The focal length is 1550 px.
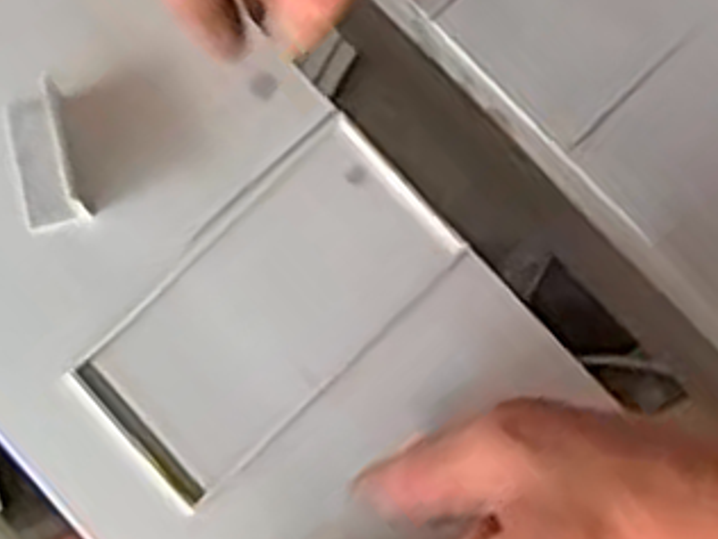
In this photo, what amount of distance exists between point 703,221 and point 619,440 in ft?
0.522

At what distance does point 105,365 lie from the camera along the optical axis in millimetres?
488

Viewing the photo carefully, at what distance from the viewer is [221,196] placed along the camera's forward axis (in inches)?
19.59

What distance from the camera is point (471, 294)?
499mm

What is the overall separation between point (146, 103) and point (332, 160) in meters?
0.064

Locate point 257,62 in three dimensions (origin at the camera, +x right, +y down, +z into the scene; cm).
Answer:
(-3.3, -6.7, 49.9)

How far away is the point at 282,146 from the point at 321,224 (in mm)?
28

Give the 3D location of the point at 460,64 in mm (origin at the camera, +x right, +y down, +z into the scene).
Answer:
(34, -69, 524)

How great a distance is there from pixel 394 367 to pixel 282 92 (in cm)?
9.5

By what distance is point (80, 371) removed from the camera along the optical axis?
48.6 cm

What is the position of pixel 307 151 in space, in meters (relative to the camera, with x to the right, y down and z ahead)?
(-0.017, -0.038, 0.499)

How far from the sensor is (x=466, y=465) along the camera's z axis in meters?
0.421

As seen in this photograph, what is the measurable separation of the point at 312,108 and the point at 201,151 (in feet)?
0.127

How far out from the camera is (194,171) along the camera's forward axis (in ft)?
1.638

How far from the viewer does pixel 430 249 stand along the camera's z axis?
500 mm

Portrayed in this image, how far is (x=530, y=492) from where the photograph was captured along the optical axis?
40.5 cm

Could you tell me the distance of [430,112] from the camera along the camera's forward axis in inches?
34.59
